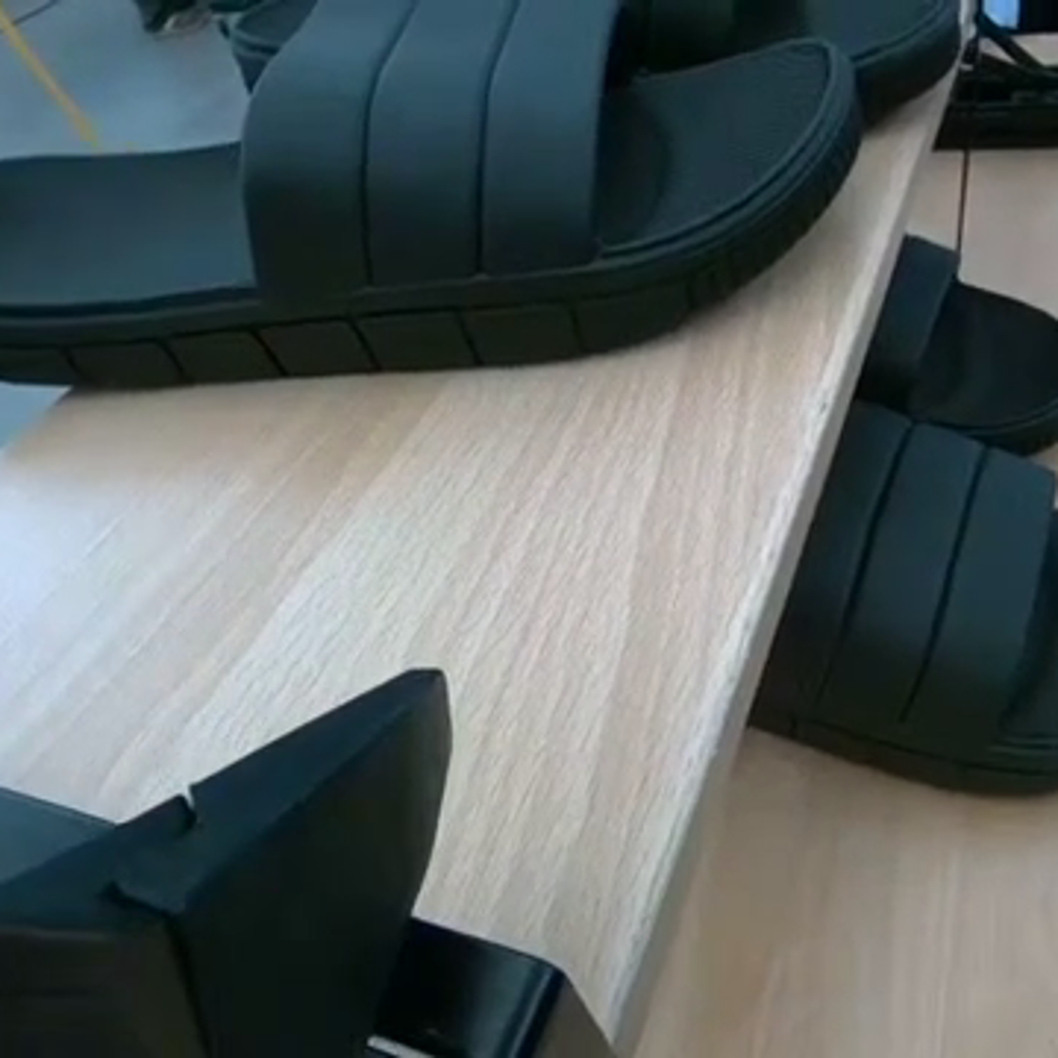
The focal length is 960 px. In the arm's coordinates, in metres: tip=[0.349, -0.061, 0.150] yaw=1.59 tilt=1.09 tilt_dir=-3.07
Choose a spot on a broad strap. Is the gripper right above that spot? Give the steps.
Broad strap: at (424, 116)
Spot straight below the gripper: below the image
Gap right in the image ~ -0.059 m
Gap up in the image ~ 0.138 m
Image right, in the arm's axes = (cos(yaw), sin(yaw)) = (cos(1.59), sin(1.59)) = (-0.019, 1.000)
Image up, in the arm's axes = (-sin(yaw), cos(yaw)) = (-1.000, -0.019)
Move = gap right * image right + gap up * image up = -0.059 * (-0.019, 1.000) + 0.138 * (-1.000, -0.019) = (-0.137, -0.062) m
New position = tip + move = (0.349, -0.061) + (-0.137, -0.062) = (0.212, -0.123) m
Distance to move = sqrt((-0.137)**2 + (-0.062)**2) = 0.150 m
Lined up (within 0.02 m)? 0.150 >= 0.02, so no
